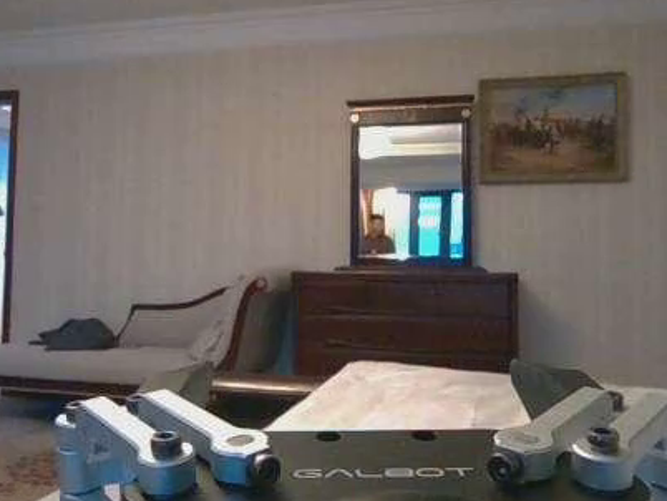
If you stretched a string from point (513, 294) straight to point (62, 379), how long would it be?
7.7 feet
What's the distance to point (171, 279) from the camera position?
13.3 feet
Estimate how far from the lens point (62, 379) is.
11.2 feet
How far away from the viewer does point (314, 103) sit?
12.8 feet
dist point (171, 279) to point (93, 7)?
5.6 feet
